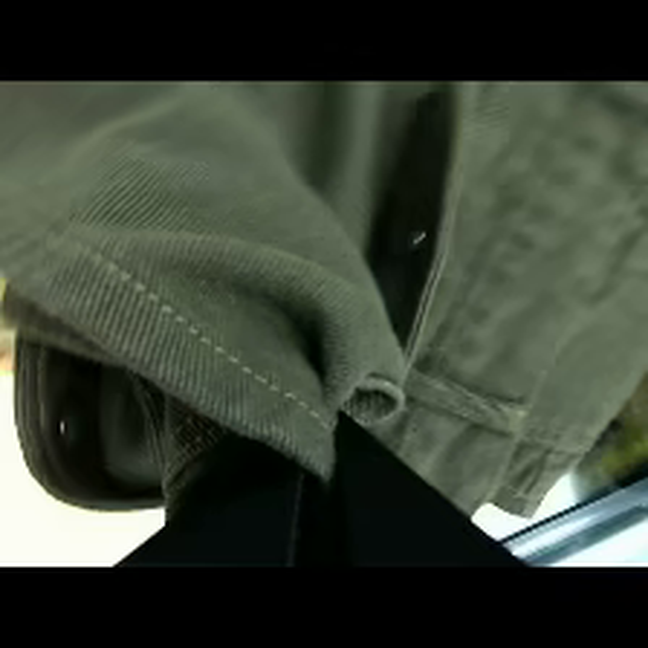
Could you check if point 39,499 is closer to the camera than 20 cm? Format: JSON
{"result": false}

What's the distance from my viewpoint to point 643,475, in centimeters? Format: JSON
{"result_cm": 34.8}

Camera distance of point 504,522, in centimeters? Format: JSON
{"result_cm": 33.8}

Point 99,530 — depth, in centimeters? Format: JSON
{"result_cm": 27.6}

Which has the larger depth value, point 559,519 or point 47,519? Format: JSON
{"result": "point 559,519"}

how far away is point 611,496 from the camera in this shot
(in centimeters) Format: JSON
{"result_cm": 34.9}

